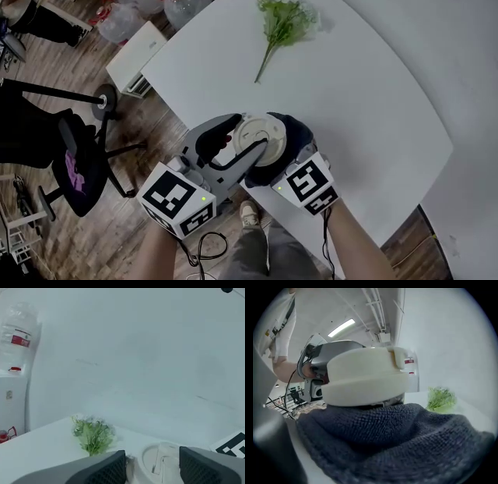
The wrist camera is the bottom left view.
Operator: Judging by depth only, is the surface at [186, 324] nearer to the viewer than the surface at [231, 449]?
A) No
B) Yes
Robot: A
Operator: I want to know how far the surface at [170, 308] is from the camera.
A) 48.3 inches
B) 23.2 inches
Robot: B
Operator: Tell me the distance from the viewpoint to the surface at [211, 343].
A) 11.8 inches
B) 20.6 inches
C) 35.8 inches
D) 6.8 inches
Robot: B
